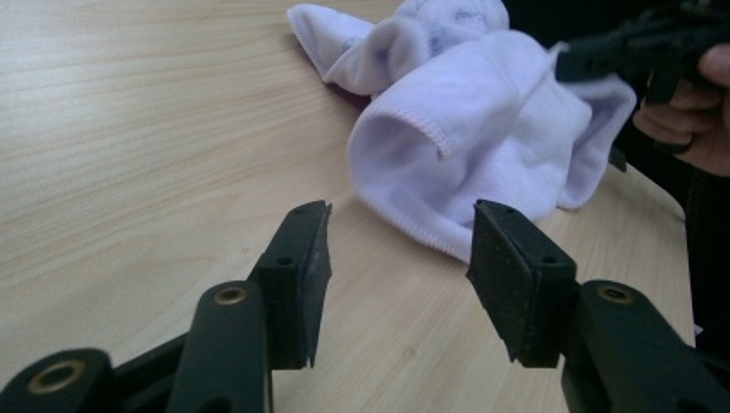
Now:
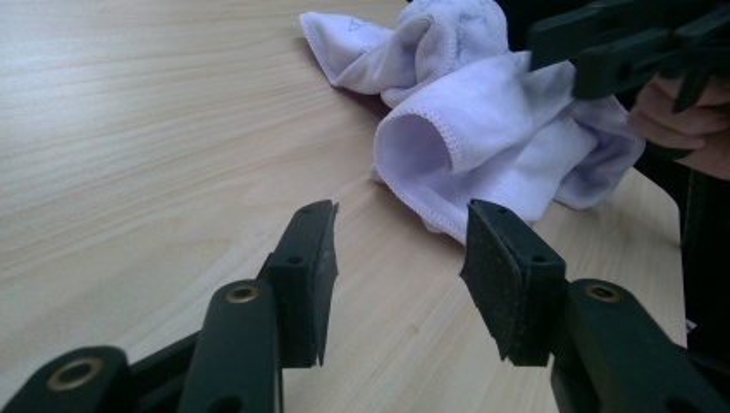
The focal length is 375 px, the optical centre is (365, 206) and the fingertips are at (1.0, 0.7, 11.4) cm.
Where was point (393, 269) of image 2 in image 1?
[388, 286]
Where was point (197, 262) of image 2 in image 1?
[176, 282]
